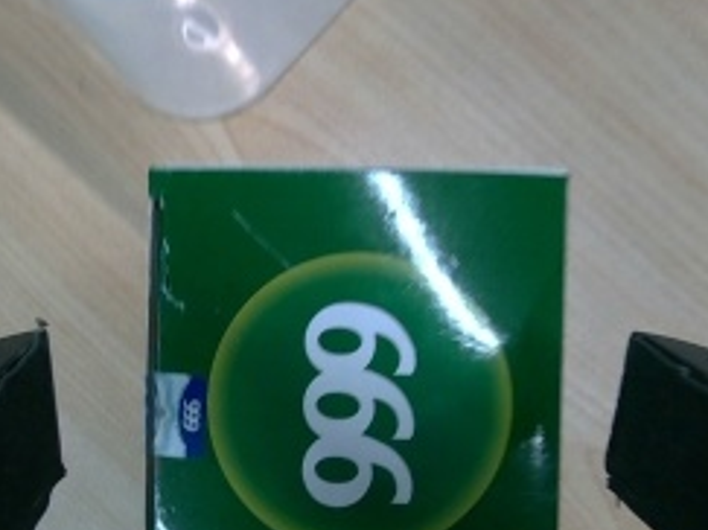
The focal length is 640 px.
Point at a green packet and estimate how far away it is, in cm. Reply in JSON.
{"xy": [356, 330], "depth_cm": 11.1}
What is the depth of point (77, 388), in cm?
19.0
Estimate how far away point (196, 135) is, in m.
0.19
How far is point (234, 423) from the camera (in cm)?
11.3
